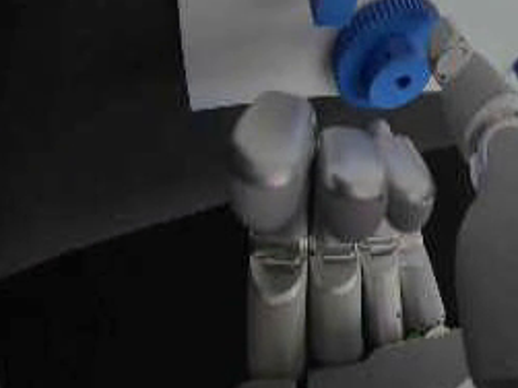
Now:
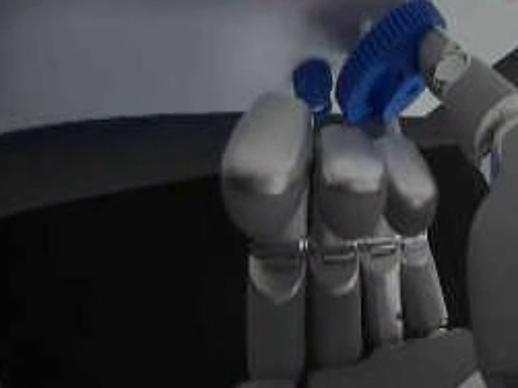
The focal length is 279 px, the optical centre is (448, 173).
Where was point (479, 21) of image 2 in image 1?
out of view
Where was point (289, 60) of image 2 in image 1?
out of view
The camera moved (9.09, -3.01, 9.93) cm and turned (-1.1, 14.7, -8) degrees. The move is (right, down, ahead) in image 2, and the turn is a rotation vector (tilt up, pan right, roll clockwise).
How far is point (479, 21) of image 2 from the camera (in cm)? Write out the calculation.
Match in image 1: out of view, so can't triangulate
Estimated depth: about 17.2 cm
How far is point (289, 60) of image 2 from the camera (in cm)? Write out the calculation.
Match in image 1: out of view, so can't triangulate
Estimated depth: about 12.3 cm
